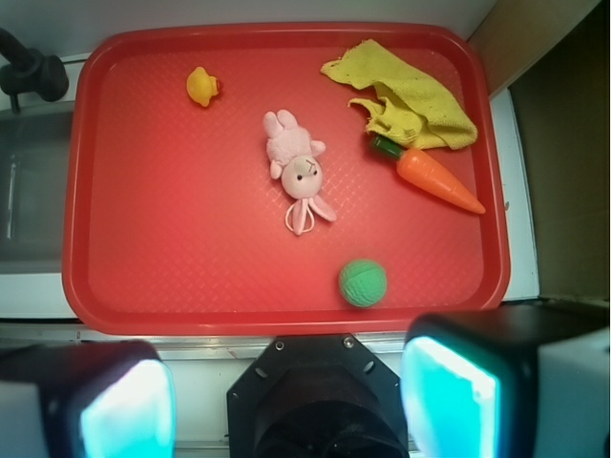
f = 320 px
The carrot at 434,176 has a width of three centimetres.
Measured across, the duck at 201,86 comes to three centimetres.
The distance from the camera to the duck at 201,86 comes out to twenty-nine centimetres.
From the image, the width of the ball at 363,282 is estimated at four centimetres.
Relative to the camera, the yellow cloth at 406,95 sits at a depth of twenty-eight centimetres.
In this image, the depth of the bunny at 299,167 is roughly twenty-seven centimetres.
